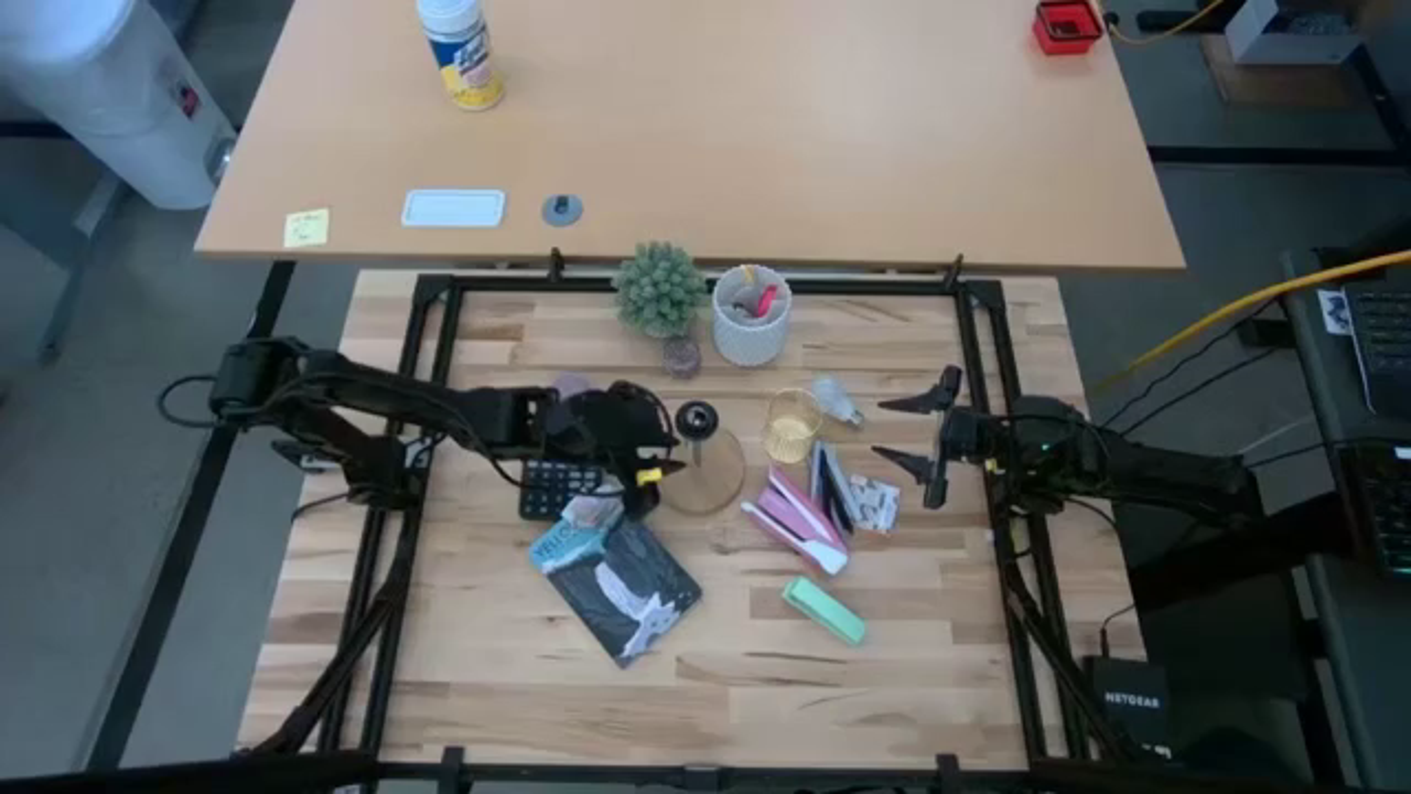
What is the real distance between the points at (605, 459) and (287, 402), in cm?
33.6
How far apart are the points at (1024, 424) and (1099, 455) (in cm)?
12.9
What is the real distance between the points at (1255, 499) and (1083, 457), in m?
0.267
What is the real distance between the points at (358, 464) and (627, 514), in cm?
34.5
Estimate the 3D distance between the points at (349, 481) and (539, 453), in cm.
31.2
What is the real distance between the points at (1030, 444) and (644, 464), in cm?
45.3
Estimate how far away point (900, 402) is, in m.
0.919
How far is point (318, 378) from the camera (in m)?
0.677
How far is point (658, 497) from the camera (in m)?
0.831
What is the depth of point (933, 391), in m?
0.898
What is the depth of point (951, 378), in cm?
89.5
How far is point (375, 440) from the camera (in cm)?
90.3
